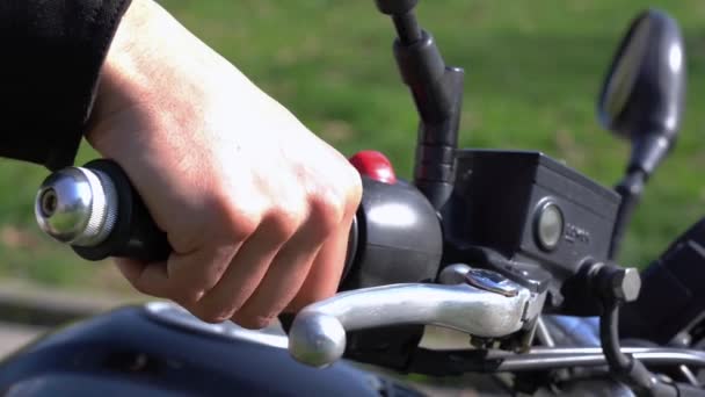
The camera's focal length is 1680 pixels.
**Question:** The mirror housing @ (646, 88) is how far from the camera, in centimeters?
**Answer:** 113.1 centimeters.

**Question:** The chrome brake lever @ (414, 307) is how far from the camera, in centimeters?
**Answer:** 68.4 centimeters.

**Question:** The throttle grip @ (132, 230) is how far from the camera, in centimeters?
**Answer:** 66.7 centimeters.

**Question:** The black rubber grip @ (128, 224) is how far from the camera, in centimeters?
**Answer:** 65.9 centimeters.

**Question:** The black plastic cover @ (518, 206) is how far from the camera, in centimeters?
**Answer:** 77.8 centimeters.

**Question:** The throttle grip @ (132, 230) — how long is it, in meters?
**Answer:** 0.163 meters.

